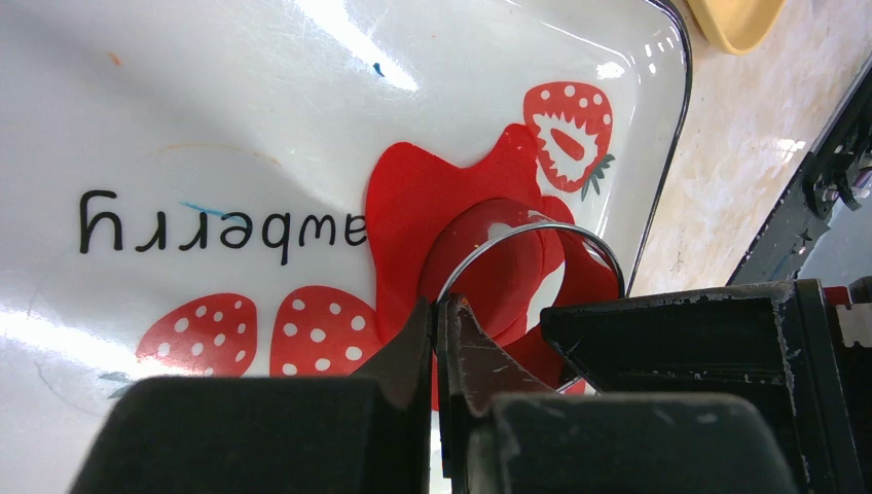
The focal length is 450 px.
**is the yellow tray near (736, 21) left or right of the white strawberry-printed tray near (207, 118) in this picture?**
right

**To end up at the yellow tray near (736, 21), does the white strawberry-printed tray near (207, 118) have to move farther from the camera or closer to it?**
farther

